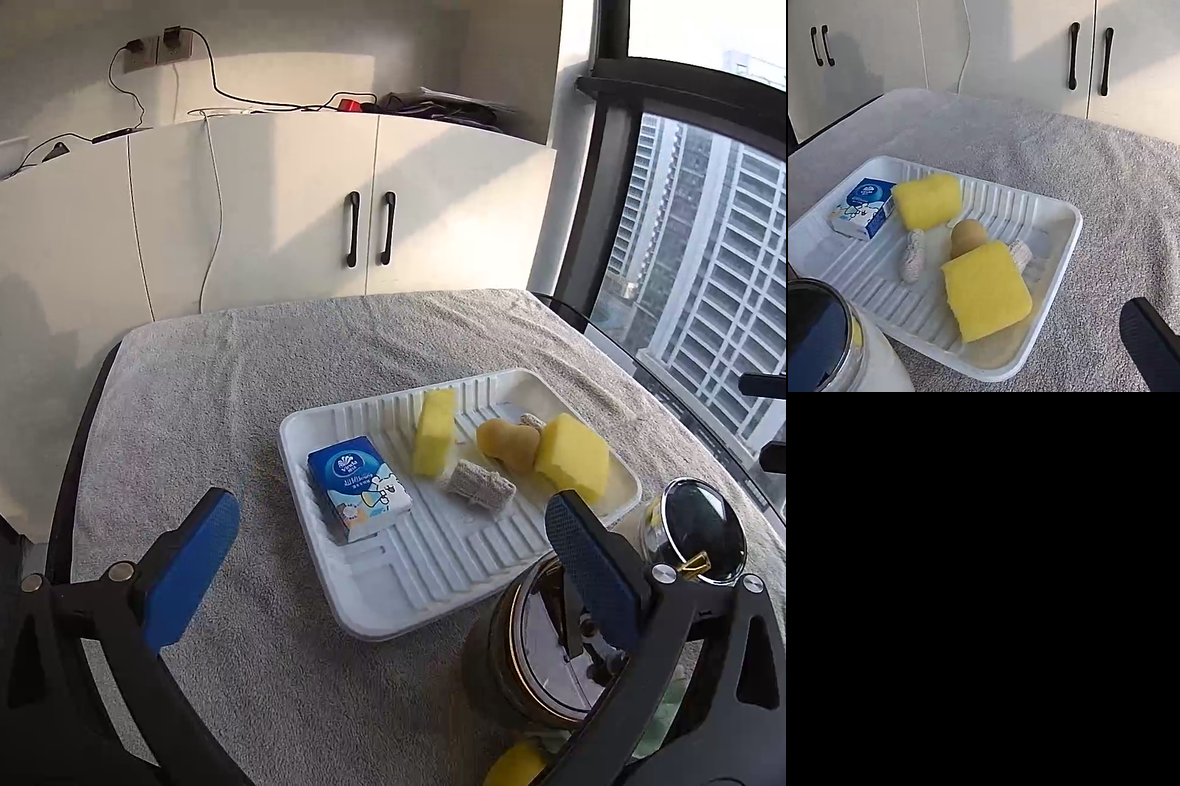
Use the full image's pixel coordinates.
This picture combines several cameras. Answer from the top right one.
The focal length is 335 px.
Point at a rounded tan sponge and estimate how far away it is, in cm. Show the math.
Position in the image: (967, 236)
Edges: (951, 242), (984, 227)
Apparent span = √((984 − 951)² + (242 − 227)²) = 36 px
Physical span ≈ 3.4 cm
Depth = focal length × physical span / apparent span = 335 × 3.4 / 36 = 31.6 cm
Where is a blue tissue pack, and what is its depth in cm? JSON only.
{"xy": [865, 208], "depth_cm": 34.4}
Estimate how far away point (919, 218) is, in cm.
32.9
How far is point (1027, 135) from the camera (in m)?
0.497
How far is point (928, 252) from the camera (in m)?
0.331
